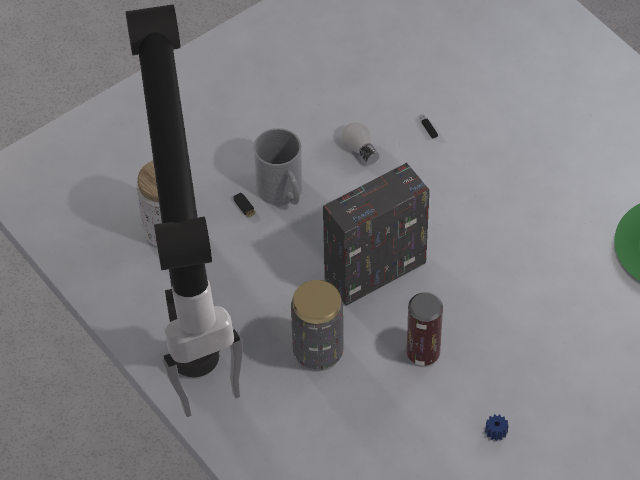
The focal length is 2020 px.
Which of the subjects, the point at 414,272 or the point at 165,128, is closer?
the point at 165,128

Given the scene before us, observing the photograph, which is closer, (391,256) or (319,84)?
(391,256)

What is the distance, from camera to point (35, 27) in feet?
15.58

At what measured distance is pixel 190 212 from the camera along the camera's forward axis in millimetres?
2511

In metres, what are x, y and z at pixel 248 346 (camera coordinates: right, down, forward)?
(-0.113, 0.168, 3.191)

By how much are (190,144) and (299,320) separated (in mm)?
499

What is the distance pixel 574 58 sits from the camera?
3.53m

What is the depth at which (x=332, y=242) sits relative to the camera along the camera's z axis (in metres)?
3.15

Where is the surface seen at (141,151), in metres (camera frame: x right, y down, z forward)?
(-0.302, -0.150, 3.425)

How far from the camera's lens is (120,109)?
11.415ft

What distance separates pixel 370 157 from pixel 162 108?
33.30 inches

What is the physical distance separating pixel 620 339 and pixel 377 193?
1.489ft

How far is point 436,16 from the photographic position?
3.59 m

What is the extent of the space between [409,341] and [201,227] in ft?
2.37

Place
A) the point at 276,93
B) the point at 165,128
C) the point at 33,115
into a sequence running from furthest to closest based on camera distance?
the point at 33,115
the point at 276,93
the point at 165,128

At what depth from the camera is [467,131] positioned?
343.9 cm

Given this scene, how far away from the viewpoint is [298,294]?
10.085ft
